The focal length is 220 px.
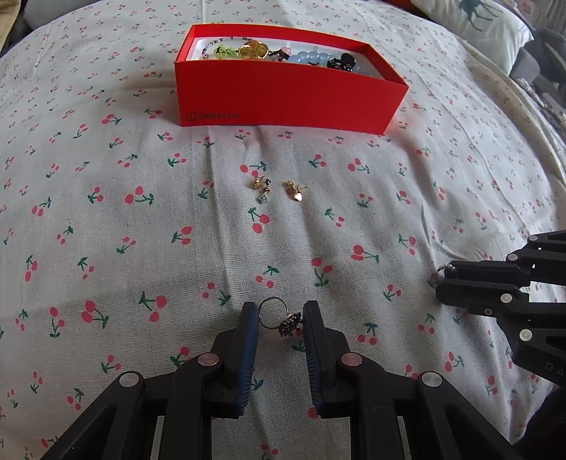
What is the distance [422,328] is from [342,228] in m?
0.08

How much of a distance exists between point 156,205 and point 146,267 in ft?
0.13

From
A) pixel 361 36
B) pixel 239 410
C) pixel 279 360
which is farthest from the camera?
pixel 361 36

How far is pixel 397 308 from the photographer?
0.13 metres

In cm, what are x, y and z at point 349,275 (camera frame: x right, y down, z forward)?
(3.7, 2.1, 14.2)

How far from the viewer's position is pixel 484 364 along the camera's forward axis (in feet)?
0.39

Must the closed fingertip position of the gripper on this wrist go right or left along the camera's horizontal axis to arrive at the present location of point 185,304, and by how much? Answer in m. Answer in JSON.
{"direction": "left", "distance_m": 0.048}

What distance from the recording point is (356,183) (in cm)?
17.9

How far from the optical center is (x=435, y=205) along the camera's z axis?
0.18m

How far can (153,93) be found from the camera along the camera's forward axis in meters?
0.19

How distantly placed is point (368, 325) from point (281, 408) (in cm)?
6.1

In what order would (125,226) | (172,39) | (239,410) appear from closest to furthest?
(239,410) → (125,226) → (172,39)

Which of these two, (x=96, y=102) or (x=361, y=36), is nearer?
(x=96, y=102)

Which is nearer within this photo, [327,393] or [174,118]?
[327,393]

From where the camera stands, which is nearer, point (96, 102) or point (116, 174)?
point (116, 174)

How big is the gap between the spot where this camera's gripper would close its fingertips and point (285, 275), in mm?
16

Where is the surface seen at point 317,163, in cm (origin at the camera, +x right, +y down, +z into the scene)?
(2.4, -5.3, 18.2)

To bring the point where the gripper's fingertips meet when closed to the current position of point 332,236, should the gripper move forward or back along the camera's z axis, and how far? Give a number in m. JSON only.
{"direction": "forward", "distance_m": 0.024}

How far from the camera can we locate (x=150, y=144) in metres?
0.16

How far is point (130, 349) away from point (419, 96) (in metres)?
0.38

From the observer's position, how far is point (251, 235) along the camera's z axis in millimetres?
145

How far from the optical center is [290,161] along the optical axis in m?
0.18

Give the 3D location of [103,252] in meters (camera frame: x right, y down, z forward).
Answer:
(-0.103, 0.008, 0.124)

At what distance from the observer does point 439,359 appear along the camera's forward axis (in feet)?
0.39

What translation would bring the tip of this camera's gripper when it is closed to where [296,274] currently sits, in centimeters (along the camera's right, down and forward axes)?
(0.8, -1.5, 0.8)

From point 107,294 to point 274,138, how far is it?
0.506ft

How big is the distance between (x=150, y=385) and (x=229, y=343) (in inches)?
1.28
